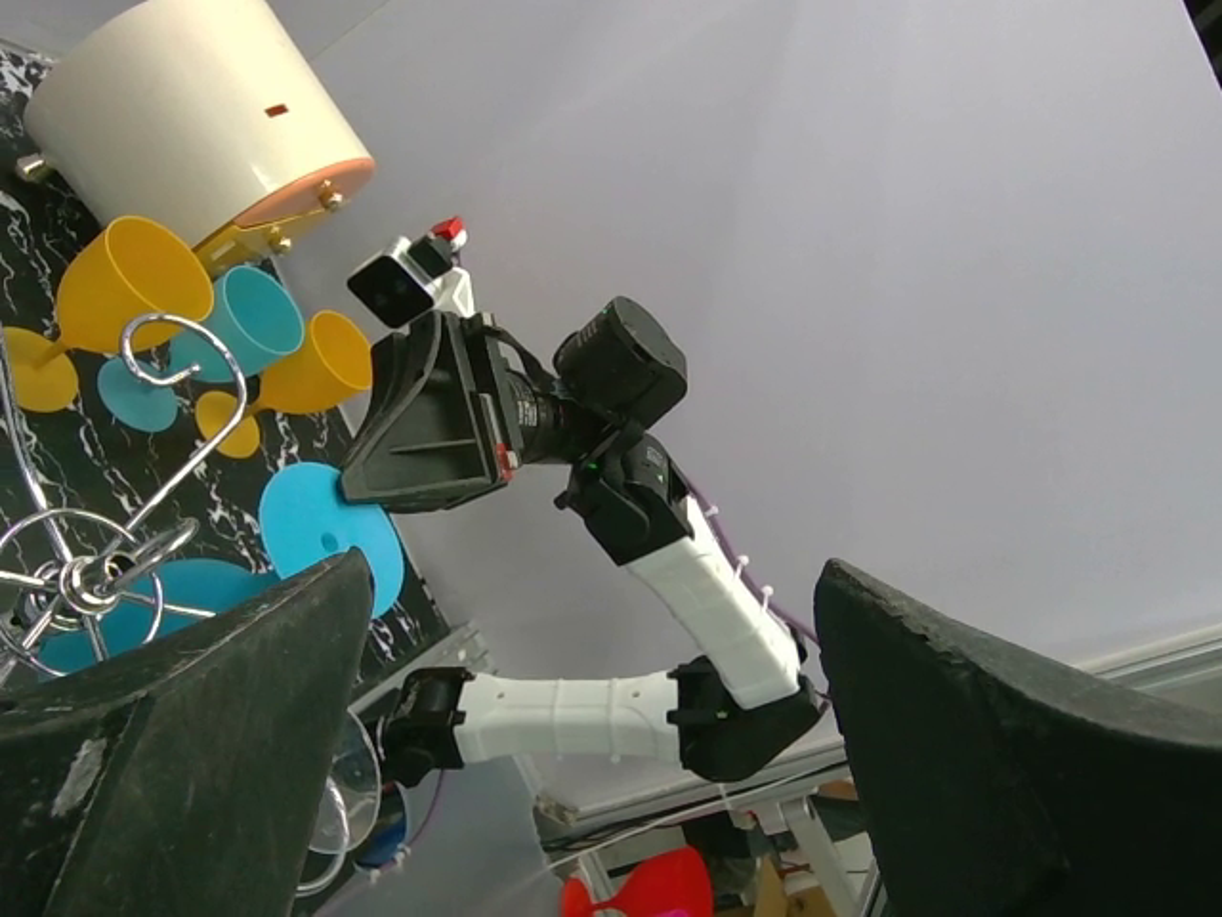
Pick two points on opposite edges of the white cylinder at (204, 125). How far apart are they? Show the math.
Physical span ≈ 22.9 cm
Edges: (87, 206), (303, 58)
Span in pixels = sqrt((303 - 87)^2 + (206 - 58)^2) = 262 px
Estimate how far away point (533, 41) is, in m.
0.849
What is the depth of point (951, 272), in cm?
73.9
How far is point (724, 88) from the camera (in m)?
0.781
